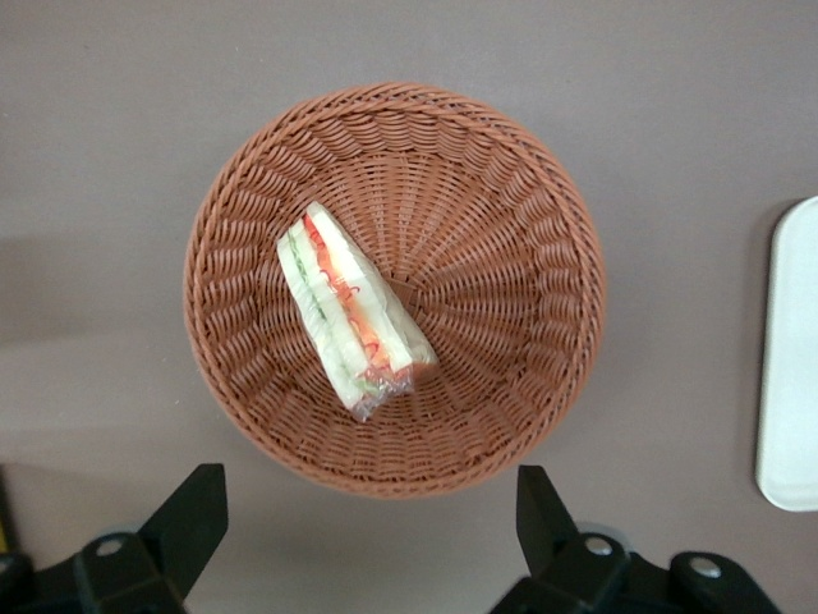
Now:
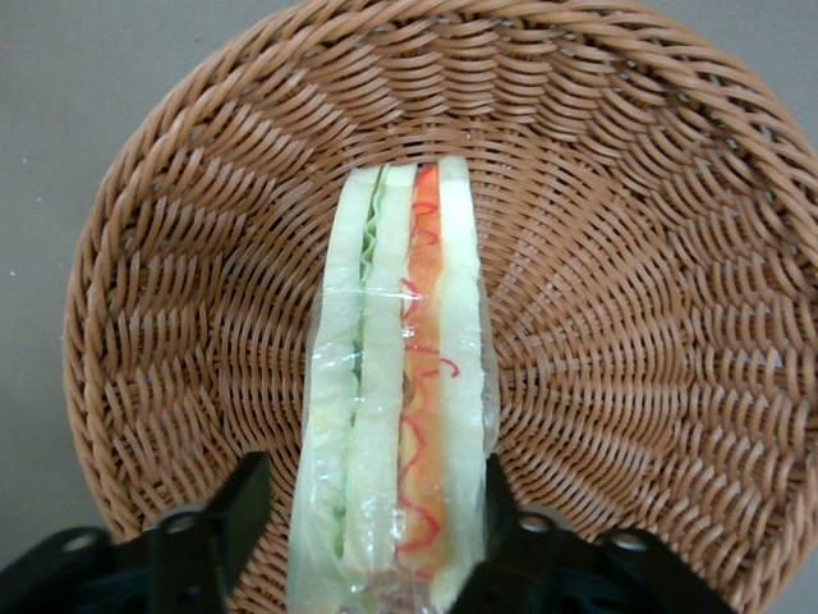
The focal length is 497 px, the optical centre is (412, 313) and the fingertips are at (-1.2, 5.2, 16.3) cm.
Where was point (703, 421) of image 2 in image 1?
[544, 270]
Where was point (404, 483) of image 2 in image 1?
[361, 340]
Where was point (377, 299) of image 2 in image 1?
[315, 285]
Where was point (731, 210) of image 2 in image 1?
[494, 156]
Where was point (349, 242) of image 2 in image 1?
[292, 273]
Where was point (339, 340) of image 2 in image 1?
[309, 311]
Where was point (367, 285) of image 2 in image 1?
[309, 283]
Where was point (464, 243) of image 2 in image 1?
[333, 238]
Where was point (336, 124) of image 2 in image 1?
[257, 227]
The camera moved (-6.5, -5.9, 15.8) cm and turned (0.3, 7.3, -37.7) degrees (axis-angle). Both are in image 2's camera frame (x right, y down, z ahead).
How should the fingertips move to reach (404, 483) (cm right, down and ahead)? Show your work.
Match in image 1: (361, 340)
Lens distortion: small
Corrected for the turn = (361, 340) rotated by (-0.3, -7.3, 37.7) degrees = (293, 285)
Parallax in y = 285 - 483 = -198 px
Pixels from centre = 285 - 313 = -28 px
Depth = (focal length * move down - pixels from centre * move ahead) / parallax = (497 * (-5.9) - (-28) * 15.8) / (-198) = (-2932.3 - (-442.4)) / (-198) = -2489.9 / (-198) = 12.6 cm
Right of the camera = (x - centre x) * depth / focal length = (404 - 412) * 12.6 / 497 = -0.2 cm
Down from the camera = (y - centre y) * depth / focal length = (483 - 313) * 12.6 / 497 = 4.3 cm
From the fingertips = (right, down, depth) - fingertips = (-0.2, 4.3, 12.6) - (-1.2, 5.2, 16.3) = (1.0, -0.9, -3.7) cm
Between the fingers? maybe
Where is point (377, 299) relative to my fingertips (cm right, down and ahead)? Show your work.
Match in image 1: (315, 285)
Lens distortion: small
Corrected for the turn = (315, 285) rotated by (-0.3, -7.3, 37.7) degrees = (290, 211)
Parallax in y = 211 - 299 = -88 px
Pixels from centre = 211 - 313 = -102 px
Depth = (focal length * move down - pixels from centre * move ahead) / parallax = (497 * (-5.9) - (-102) * 15.8) / (-88) = (-2932.3 - (-1611.6)) / (-88) = -1320.7 / (-88) = 15.0 cm
Right of the camera = (x - centre x) * depth / focal length = (377 - 412) * 15.0 / 497 = -1.1 cm
Down from the camera = (y - centre y) * depth / focal length = (299 - 313) * 15.0 / 497 = -0.4 cm
From the fingertips = (right, down, depth) - fingertips = (-1.1, -0.4, 15.0) - (-1.2, 5.2, 16.3) = (0.1, -5.6, -1.3) cm
Between the fingers? no
